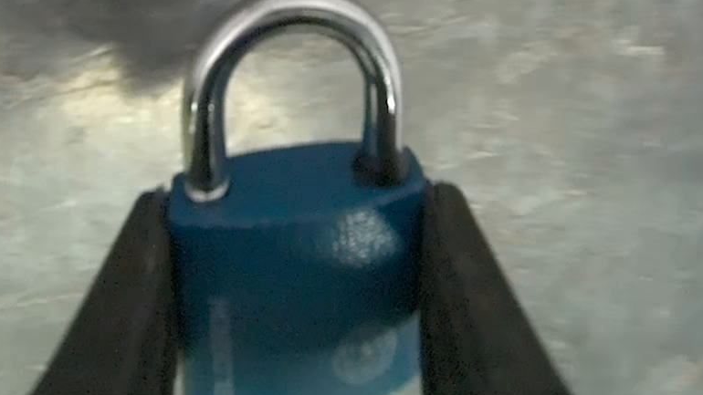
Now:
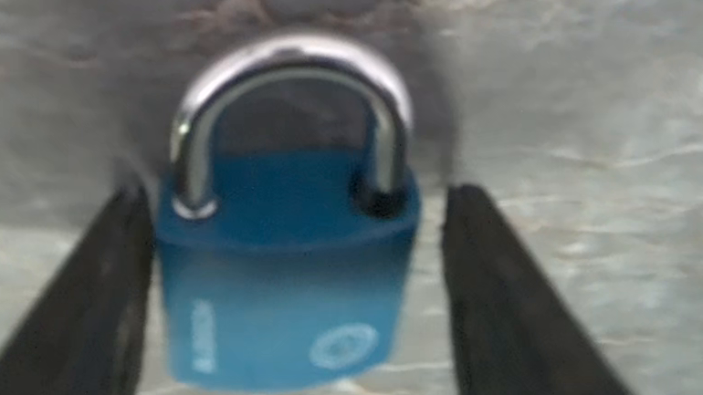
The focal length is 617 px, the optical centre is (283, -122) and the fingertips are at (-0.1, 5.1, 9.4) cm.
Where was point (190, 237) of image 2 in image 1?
[204, 219]
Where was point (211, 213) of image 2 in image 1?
[222, 194]
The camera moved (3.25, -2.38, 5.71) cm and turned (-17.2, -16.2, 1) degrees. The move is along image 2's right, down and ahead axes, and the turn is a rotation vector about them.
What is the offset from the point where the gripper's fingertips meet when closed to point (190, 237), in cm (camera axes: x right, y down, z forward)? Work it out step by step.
In image 1: (204, 219)
Lens distortion: small
Without the rotation = (204, 219) rotated by (17.2, 16.2, -1) degrees = (384, 6)
Parallax in y = 6 - 237 = -231 px
Pixels from centre = 6 - (-122) = 128 px
Depth = (focal length * move down - pixels from centre * move ahead) / parallax = (617 * (-2.38) - 128 * 5.71) / (-231) = (-1468.46 - 730.88) / (-231) = -2199.34 / (-231) = 9.5 cm
Right of the camera: about -1.4 cm
Down from the camera: about 5.2 cm
Offset = (right, down, depth) - fingertips = (-1.4, 5.2, 9.5) - (-0.1, 5.1, 9.4) = (-1.3, 0.1, 0.1) cm
Between the fingers? yes
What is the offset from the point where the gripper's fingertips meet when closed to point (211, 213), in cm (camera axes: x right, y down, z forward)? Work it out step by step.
In image 1: (222, 194)
Lens distortion: small
Without the rotation = (222, 194) rotated by (17.2, 16.2, -1) degrees = (400, -13)
Parallax in y = -13 - 213 = -226 px
Pixels from centre = -13 - (-122) = 109 px
Depth = (focal length * move down - pixels from centre * move ahead) / parallax = (617 * (-2.38) - 109 * 5.71) / (-226) = (-1468.46 - 622.39) / (-226) = -2090.85 / (-226) = 9.3 cm
Right of the camera: about -1.1 cm
Down from the camera: about 4.7 cm
Offset = (right, down, depth) - fingertips = (-1.1, 4.7, 9.3) - (-0.1, 5.1, 9.4) = (-1.0, -0.4, -0.1) cm
Between the fingers? yes
